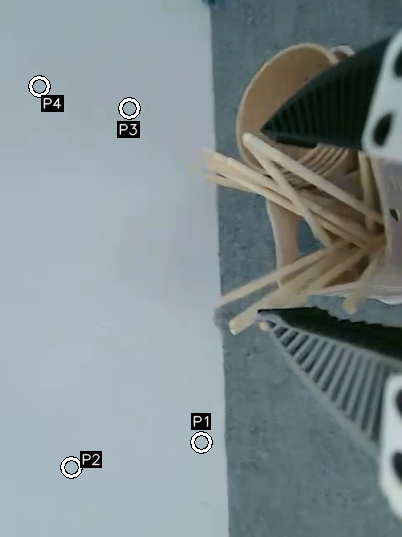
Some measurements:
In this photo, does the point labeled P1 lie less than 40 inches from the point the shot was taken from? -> yes
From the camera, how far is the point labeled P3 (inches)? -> 17.1
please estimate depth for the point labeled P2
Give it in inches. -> 13.8
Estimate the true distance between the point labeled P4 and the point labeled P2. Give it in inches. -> 14.1
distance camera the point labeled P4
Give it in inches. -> 14.2
